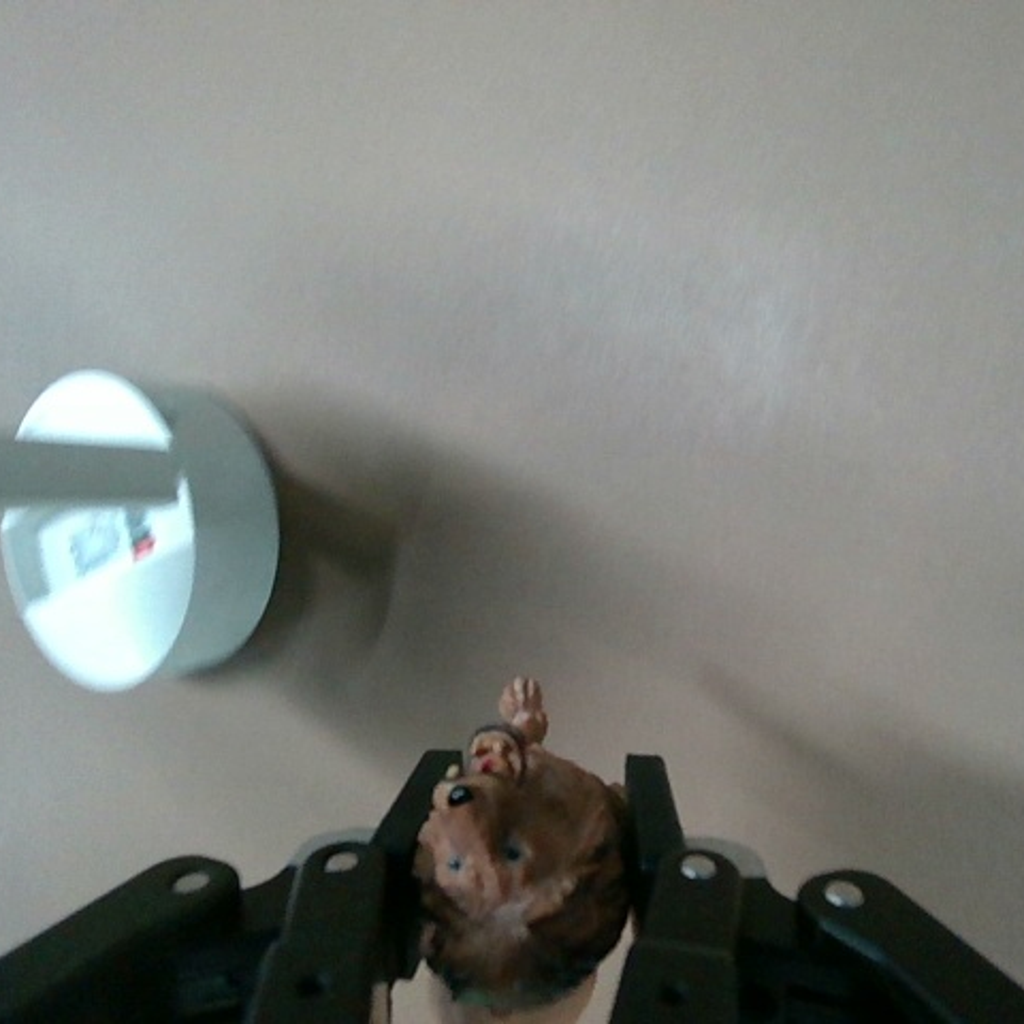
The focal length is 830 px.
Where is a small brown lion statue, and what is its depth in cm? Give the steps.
Position in the image: (523, 833)
Edge pixels: (418, 850), (623, 845)
Apparent size = √((623 − 418)² + (850 − 845)²) = 205 px
Physical size ≈ 3.0 cm
Distance = focal length × physical size ÷ apparent size = 830 × 3.0 ÷ 205 = 12.1 cm
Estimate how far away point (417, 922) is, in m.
0.12
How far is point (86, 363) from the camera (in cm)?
35.5
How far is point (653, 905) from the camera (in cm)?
10.8
